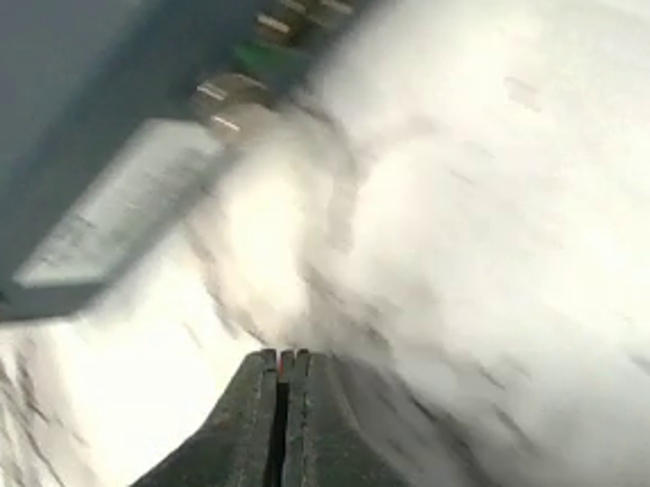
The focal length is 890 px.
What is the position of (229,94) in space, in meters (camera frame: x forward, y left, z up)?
(0.135, 0.014, 0.023)

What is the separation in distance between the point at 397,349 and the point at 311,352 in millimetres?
16

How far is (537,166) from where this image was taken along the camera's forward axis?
0.126 meters

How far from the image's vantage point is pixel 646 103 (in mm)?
116

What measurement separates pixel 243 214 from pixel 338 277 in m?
0.025

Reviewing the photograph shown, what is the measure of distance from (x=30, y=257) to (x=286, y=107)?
0.171ft

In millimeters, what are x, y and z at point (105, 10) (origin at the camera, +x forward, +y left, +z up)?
(117, 29, 31)

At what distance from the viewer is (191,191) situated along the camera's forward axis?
0.543ft

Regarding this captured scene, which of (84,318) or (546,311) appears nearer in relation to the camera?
(546,311)

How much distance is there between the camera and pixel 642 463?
0.388 feet

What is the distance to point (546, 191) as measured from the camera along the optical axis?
126mm

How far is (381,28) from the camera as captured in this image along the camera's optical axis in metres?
0.142

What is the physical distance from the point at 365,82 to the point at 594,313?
0.172 feet

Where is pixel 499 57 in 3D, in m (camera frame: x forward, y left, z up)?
(0.130, -0.025, 0.027)

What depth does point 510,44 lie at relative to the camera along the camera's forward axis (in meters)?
0.129

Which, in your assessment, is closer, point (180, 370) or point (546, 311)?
point (546, 311)

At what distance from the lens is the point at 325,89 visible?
0.151m

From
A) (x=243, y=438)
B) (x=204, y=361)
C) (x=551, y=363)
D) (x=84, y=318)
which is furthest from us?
(x=84, y=318)

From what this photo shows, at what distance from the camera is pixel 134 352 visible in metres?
0.186

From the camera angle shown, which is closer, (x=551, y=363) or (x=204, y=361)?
(x=551, y=363)

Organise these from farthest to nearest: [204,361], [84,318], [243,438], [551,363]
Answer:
[84,318], [204,361], [551,363], [243,438]

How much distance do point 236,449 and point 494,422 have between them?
49 mm
